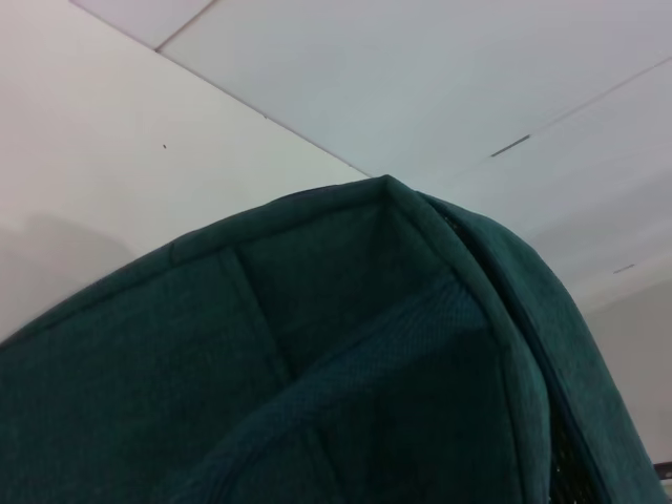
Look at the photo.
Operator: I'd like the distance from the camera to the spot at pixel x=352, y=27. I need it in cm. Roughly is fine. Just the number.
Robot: 45
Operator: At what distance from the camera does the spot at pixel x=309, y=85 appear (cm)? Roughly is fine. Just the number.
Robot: 49
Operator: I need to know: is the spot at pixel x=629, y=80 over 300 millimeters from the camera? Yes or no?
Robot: Yes
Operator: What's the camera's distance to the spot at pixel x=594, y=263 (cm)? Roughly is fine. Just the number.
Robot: 116
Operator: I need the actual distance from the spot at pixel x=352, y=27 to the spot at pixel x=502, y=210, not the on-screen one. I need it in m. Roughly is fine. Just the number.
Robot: 0.44
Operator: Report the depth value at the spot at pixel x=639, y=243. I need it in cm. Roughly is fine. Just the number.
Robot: 112
